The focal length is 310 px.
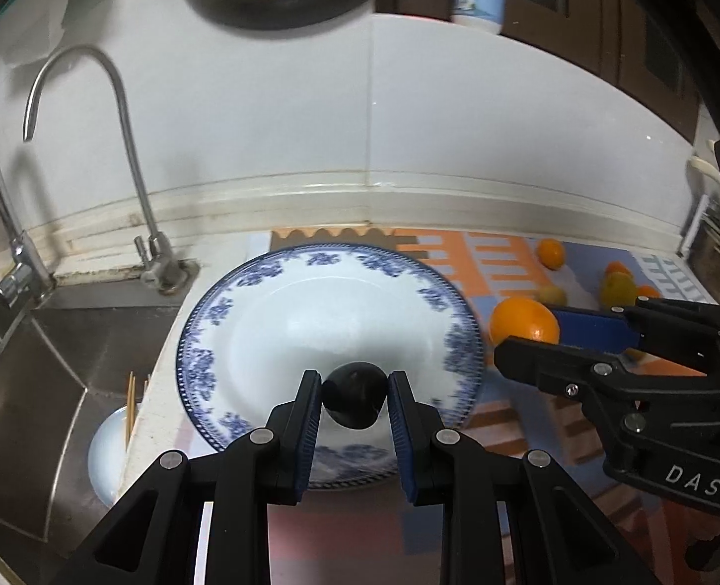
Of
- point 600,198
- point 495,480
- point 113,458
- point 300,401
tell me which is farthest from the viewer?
point 600,198

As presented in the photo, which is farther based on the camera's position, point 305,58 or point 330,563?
point 305,58

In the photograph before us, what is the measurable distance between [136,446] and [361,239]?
0.28 metres

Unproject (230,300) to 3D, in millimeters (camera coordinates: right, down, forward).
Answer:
(-106, 6, 235)

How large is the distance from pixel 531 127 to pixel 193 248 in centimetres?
43.3

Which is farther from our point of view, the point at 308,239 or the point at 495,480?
the point at 308,239

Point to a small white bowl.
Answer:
(107,451)

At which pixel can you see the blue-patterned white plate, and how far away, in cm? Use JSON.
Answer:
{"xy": [268, 322], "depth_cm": 22.5}

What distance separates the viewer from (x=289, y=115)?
27.9 centimetres

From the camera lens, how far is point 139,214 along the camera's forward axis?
1.029 feet

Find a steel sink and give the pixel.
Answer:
(30, 372)

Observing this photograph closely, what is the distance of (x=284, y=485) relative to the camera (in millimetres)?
64

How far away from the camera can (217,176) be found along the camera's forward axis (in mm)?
313

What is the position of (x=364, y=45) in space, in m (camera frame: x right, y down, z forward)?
(0.006, -0.248, 0.233)

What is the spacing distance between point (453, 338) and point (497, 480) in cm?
15.0

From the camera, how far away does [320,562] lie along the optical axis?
0.345 feet

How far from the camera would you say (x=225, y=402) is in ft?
0.55

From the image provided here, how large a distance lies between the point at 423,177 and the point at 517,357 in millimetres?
277

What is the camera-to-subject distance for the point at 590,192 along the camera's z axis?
0.35 meters

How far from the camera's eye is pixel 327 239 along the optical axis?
31.5cm
